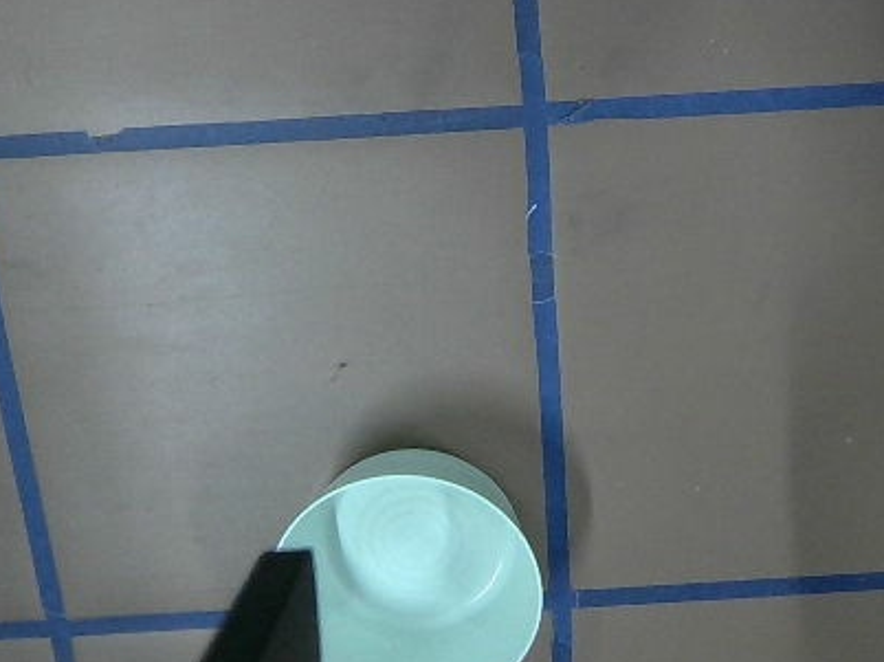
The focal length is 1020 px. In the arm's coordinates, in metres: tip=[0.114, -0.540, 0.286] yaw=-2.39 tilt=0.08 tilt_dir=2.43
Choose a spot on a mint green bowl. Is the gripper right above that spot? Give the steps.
Mint green bowl: pixel (425, 561)
Where the gripper would land: (567, 203)
Offset right in the image ≈ -0.071 m
Offset up in the image ≈ -0.174 m
Image right, in the arm's axes = (cos(yaw), sin(yaw)) = (cos(-2.39), sin(-2.39)) = (-0.731, -0.683)
Image up, in the arm's axes = (-sin(yaw), cos(yaw)) = (0.683, -0.731)
Move = offset right × image right + offset up × image up = -0.071 × (-0.731, -0.683) + (-0.174) × (0.683, -0.731) = (-0.067, 0.176) m
Goal = tip + move = (0.114, -0.540) + (-0.067, 0.176) = (0.047, -0.364) m
Length of the move = √((-0.067)² + 0.176²) = 0.188 m
Lined up (within 0.02 m)? 0.188 ≥ 0.02, so no
